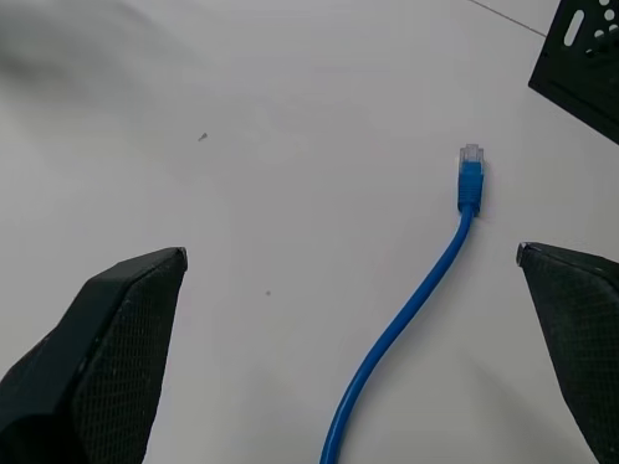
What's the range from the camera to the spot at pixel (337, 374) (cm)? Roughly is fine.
17 centimeters
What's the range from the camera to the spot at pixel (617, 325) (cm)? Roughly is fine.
7 centimeters
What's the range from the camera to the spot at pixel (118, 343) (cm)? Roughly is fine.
7 centimeters
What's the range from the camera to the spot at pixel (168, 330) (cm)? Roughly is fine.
9 centimeters
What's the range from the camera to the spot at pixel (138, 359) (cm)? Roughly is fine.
8 centimeters
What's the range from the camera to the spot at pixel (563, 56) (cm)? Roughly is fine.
26 centimeters
